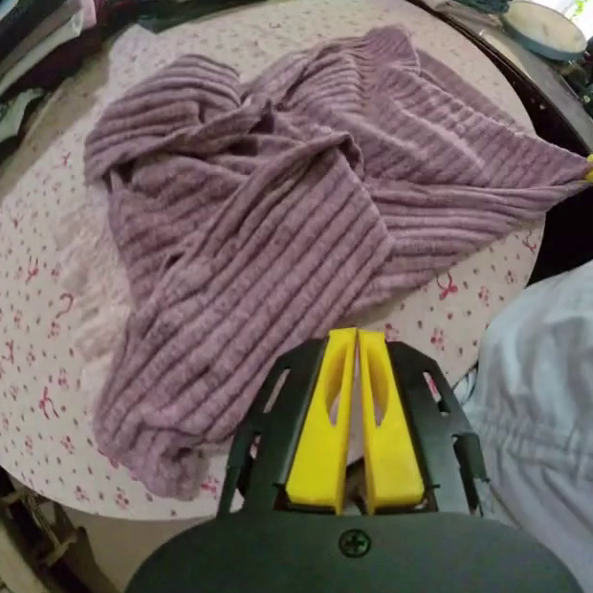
* **farther of pixel (423, 146) and pixel (495, 430):** pixel (423, 146)
* **depth of pixel (261, 259) (centimeters):** 23.1
* **spatial distance pixel (285, 471) to pixel (495, 430) (centimeters):** 20.2
